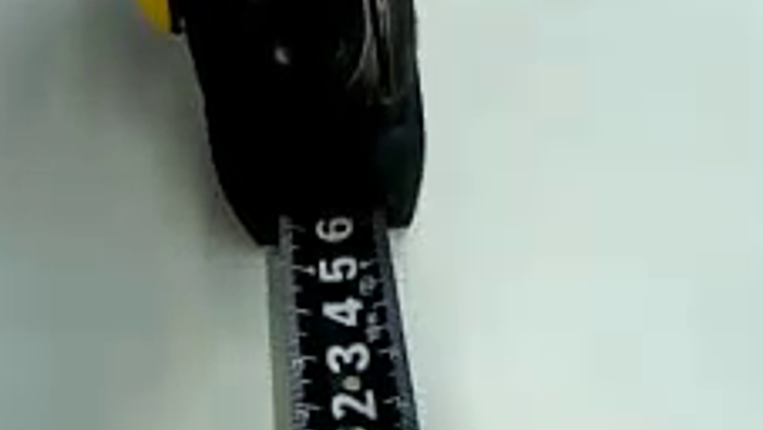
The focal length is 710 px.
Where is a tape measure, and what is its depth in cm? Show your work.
Position in the image: (337, 304)
Endpoints: (285, 381), (404, 361)
Span in pixels = sqrt((404 - 285)^2 + (381 - 361)^2) = 121 px
Real span ≈ 2.2 cm
Depth = focal length * real span / span in pixels = 710 * 2.2 / 121 = 12.9 cm
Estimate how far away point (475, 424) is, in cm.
13.1
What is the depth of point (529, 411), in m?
0.131
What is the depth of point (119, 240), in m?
0.167
